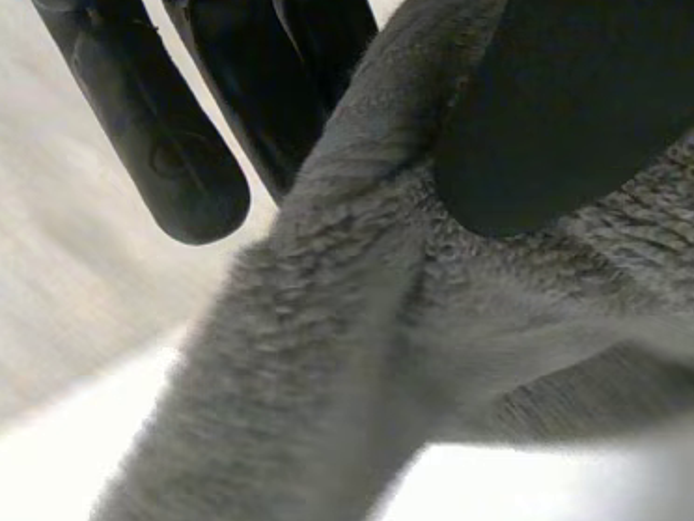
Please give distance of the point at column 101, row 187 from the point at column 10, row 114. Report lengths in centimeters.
About 7.6 cm
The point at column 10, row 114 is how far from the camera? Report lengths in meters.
About 0.507 m
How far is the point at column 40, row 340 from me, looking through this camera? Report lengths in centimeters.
About 52.6 cm
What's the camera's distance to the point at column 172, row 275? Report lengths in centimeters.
About 57.2 cm
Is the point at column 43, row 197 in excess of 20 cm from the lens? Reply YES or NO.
YES
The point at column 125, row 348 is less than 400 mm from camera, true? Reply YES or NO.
NO
